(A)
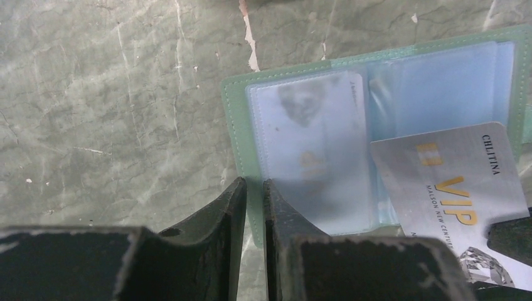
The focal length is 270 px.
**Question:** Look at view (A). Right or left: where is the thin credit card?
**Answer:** Right.

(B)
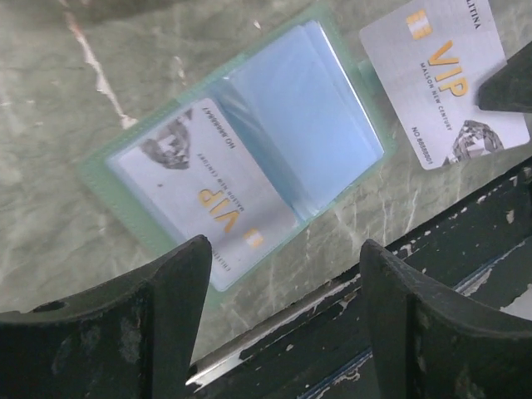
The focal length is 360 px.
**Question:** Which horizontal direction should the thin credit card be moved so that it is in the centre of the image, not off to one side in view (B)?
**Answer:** Left.

